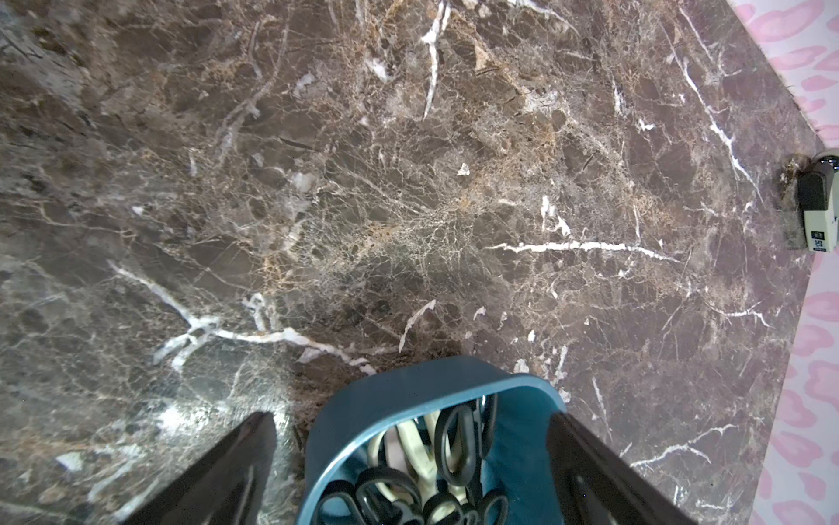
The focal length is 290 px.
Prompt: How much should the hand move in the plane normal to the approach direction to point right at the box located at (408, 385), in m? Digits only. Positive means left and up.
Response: +0.001, -0.044

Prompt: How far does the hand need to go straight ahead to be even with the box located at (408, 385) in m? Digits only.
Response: 0.055

